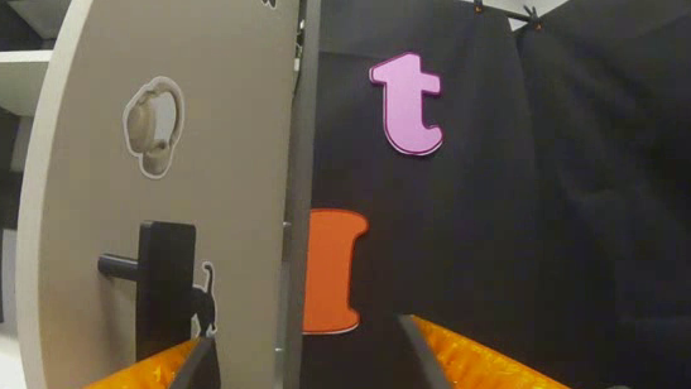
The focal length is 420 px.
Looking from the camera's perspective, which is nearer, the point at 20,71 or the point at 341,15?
the point at 20,71

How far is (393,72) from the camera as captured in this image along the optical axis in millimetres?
926

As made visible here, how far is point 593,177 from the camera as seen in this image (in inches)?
32.90

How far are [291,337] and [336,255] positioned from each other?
0.489 m

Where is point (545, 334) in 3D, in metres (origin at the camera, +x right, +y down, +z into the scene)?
(0.511, 0.405, 0.880)

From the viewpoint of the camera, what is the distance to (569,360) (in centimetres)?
79.0

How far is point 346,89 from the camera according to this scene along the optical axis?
89.0 centimetres

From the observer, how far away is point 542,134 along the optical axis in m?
0.991

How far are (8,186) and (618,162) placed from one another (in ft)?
4.097

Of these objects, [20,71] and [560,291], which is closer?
[20,71]

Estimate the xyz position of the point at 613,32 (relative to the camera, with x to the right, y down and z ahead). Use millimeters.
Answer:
(684, -424, 764)

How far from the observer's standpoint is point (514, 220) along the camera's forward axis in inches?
36.84

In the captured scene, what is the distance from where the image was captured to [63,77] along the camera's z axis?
11.2 cm

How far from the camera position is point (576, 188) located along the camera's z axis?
2.876 ft

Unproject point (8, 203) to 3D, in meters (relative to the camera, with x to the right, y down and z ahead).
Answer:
(-0.596, 0.036, 0.538)

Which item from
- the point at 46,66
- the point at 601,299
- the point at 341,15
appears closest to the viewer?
the point at 46,66

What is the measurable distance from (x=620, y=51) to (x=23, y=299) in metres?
1.098

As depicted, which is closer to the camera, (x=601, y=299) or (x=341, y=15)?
(x=601, y=299)

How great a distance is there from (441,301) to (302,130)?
0.666 meters

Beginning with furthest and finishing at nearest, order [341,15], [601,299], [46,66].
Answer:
1. [341,15]
2. [601,299]
3. [46,66]

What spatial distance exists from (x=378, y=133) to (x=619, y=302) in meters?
0.710

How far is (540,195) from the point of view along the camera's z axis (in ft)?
3.203

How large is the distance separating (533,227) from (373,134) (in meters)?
0.489
